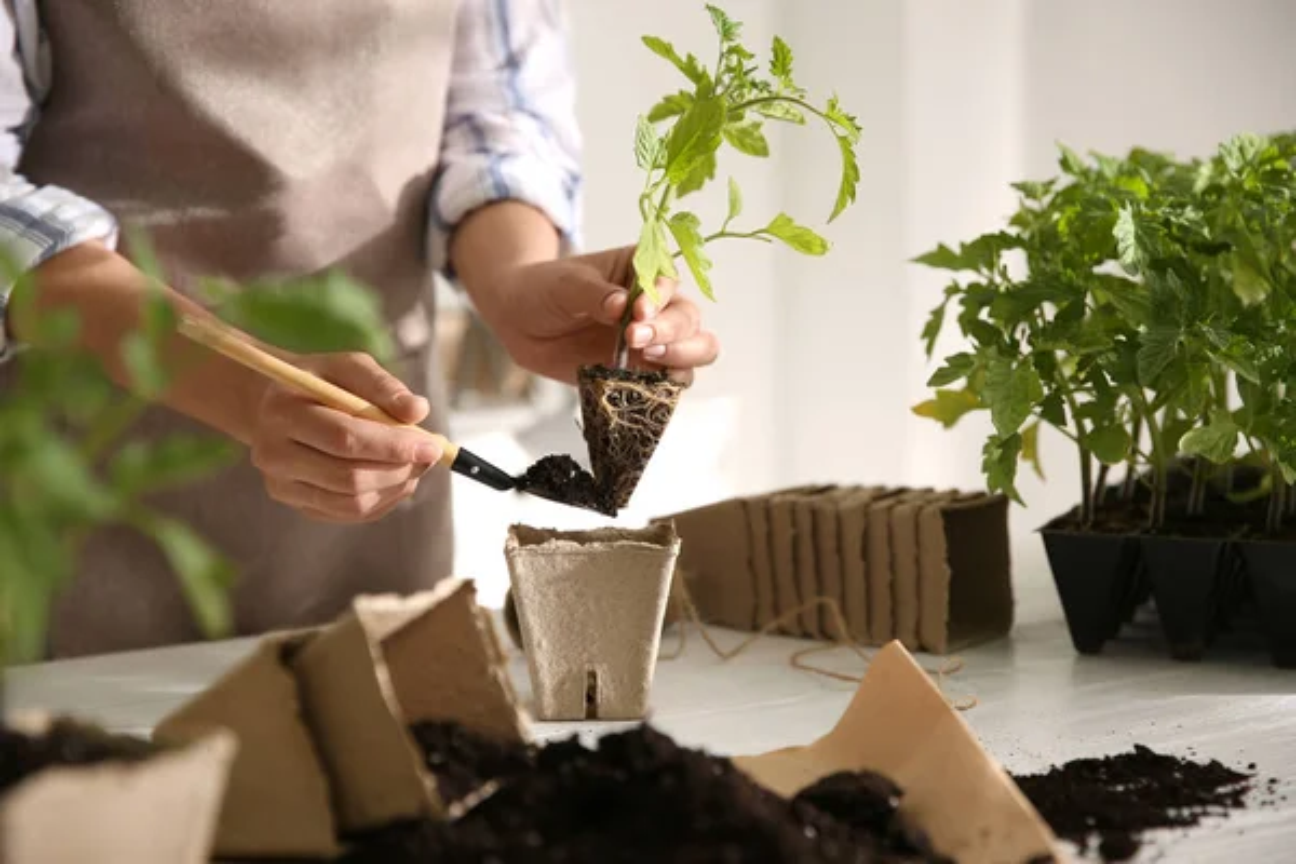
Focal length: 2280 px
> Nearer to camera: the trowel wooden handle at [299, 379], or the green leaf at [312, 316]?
green leaf
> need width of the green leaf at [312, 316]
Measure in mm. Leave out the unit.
23
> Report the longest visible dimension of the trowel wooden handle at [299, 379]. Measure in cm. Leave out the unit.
13.4
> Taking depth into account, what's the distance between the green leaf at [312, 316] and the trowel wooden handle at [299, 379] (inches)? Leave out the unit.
13.4
